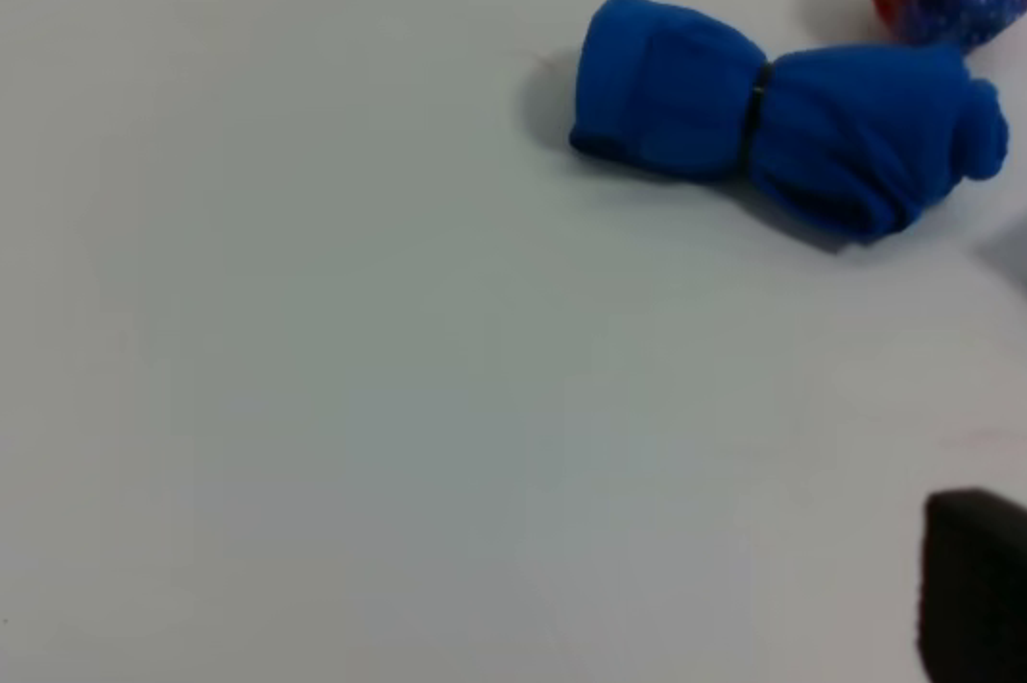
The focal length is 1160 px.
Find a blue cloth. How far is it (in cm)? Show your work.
Pixel: (862, 137)
Edge pixels: (576, 89), (1002, 160)
Span in pixels = sqrt((1002 - 576)**2 + (160 - 89)**2) = 432 px
Actual span ~ 15.8 cm
Depth = focal length * actual span / span in pixels = 1160 * 15.8 / 432 = 42.4 cm
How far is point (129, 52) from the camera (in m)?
0.58
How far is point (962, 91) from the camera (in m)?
0.42
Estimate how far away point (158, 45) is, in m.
0.58
